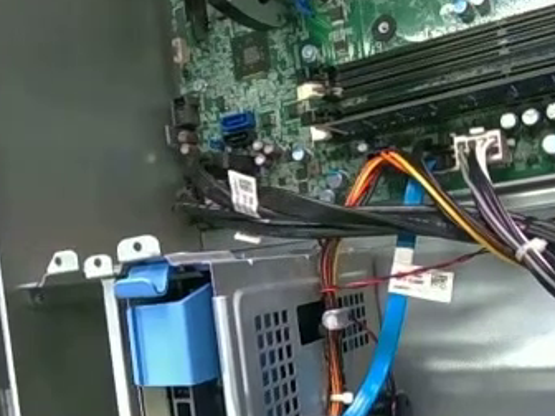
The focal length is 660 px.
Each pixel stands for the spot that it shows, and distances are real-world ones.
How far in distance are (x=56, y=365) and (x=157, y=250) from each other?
84mm

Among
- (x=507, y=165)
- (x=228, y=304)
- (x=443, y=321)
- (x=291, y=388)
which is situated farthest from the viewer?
(x=443, y=321)

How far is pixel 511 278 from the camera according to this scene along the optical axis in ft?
1.00

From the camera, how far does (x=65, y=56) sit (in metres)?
0.29

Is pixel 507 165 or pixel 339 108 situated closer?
pixel 507 165

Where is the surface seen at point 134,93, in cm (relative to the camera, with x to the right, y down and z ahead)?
(-7.2, -5.7, 33.5)

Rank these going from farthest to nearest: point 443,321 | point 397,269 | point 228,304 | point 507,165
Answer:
point 443,321, point 507,165, point 397,269, point 228,304

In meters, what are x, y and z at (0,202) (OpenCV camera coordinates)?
(-0.098, -0.002, 0.231)

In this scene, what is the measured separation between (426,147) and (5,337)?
0.599ft

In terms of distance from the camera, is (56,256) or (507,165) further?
(507,165)

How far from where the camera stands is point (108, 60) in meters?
0.32

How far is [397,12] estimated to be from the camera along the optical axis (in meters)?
0.32

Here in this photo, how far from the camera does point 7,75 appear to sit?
0.25 meters

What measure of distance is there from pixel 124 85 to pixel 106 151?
4.2cm

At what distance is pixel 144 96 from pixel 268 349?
17.0 centimetres

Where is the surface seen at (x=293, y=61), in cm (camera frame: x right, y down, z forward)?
(0.8, -7.2, 34.0)

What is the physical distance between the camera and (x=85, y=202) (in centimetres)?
28.1

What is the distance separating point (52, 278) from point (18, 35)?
9.9 cm

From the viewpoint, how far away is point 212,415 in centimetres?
20.3

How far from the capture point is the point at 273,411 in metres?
0.22

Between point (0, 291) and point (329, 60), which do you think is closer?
point (0, 291)

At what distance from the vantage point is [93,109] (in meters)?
0.30

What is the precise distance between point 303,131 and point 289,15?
0.182 feet
